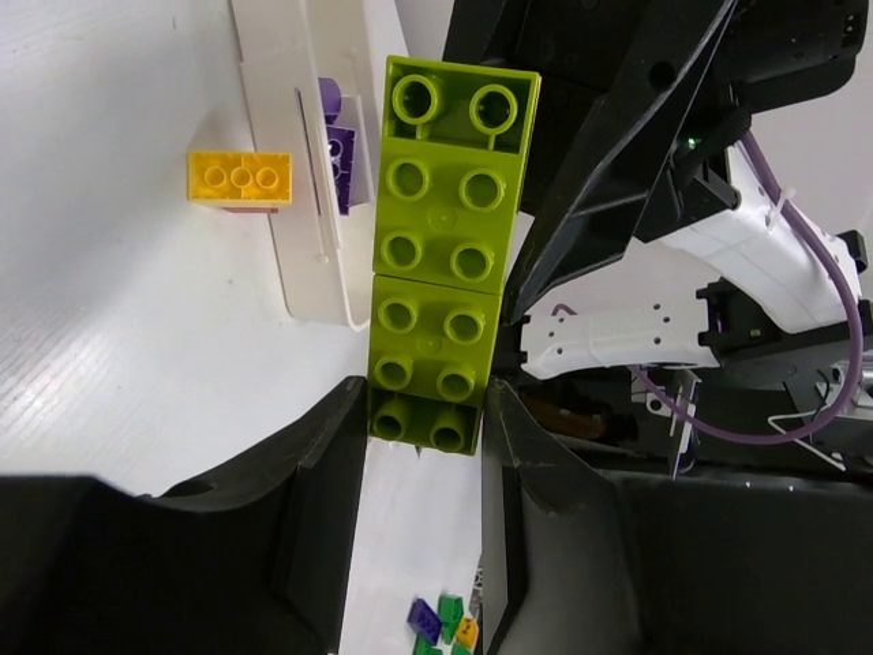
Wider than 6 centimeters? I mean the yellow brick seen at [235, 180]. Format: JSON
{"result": false}
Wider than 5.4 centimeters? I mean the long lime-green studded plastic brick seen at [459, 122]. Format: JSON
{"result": false}
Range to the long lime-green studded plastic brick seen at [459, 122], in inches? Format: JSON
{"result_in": 4.7}
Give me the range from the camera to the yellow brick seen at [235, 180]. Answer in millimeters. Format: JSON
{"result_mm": 336}
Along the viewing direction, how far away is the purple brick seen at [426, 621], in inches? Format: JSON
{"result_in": 27.0}
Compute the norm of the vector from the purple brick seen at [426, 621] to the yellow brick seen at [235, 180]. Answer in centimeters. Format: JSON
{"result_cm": 59.5}
